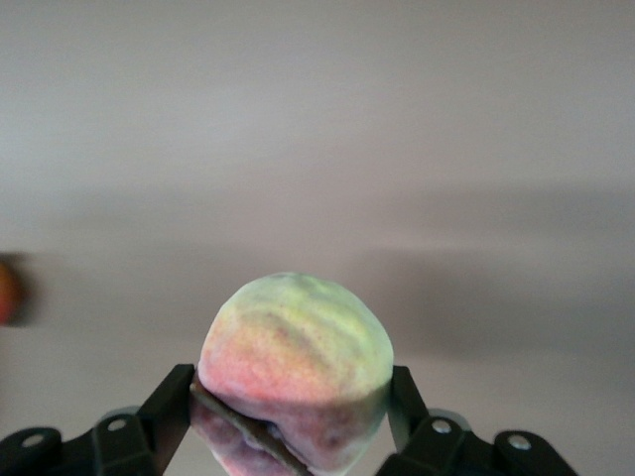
Give an estimate of the distance between the spot at (212, 269) and the spot at (146, 214).
A. 12.7 centimeters
B. 4.2 centimeters
C. 7.3 centimeters
Answer: C
how far is it the spot at (394, 134) to the spot at (182, 294)
A. 21.8 centimeters
B. 10.2 centimeters
C. 4.8 centimeters
D. 46.6 centimeters
Answer: A
Given the spot at (394, 134) and the spot at (146, 214), return the one farther from the camera.
A. the spot at (394, 134)
B. the spot at (146, 214)
Answer: B
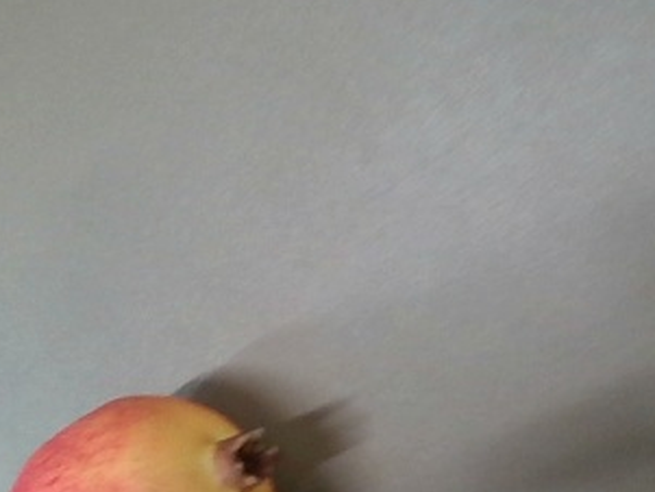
Give an estimate of the distance between the spot at (249, 53) and the spot at (579, 177).
A. 17.2 centimeters
B. 10.4 centimeters
Answer: B
how far is it the spot at (451, 364) to the spot at (471, 466)
A. 3.2 centimeters
B. 1.7 centimeters
Answer: A
Given the spot at (579, 177) and the spot at (249, 53), return the one farther from the camera.
A. the spot at (249, 53)
B. the spot at (579, 177)
Answer: A
